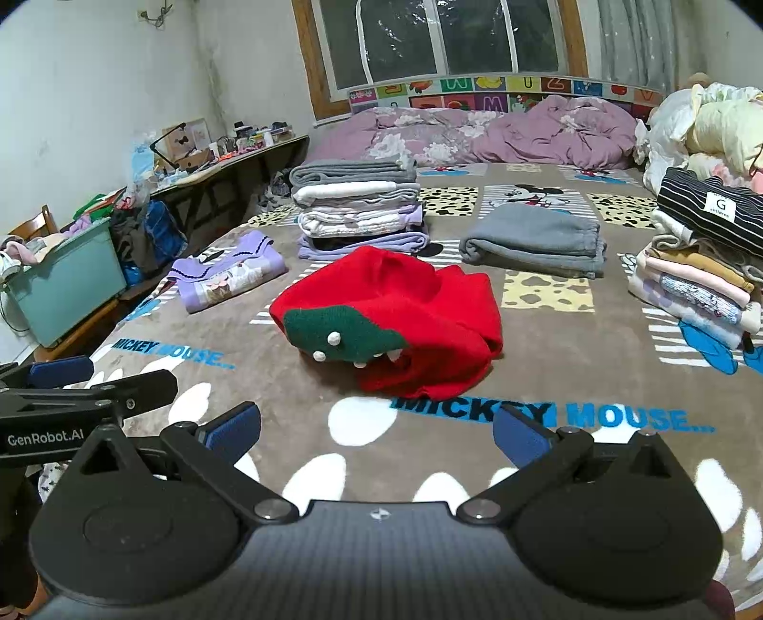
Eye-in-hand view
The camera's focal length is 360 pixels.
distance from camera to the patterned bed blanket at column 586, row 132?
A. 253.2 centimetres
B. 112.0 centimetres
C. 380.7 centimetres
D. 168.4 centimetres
B
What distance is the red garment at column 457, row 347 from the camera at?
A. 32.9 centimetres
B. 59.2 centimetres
A
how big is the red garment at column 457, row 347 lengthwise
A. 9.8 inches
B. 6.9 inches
A
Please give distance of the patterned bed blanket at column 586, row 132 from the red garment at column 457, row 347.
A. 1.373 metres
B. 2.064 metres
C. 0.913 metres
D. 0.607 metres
A
